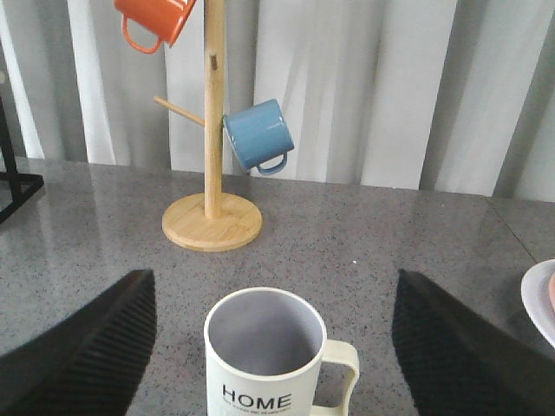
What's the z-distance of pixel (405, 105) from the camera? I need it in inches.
Maybe 25.0 in.

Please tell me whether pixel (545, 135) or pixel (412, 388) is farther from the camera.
That would be pixel (545, 135).

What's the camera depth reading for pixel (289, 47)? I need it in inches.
23.5 in, roughly.

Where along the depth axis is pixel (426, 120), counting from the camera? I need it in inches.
Roughly 25.3 in from the viewpoint.

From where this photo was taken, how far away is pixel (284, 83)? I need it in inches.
Somewhere near 24.6 in.

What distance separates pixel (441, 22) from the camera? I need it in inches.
Its depth is about 22.6 in.

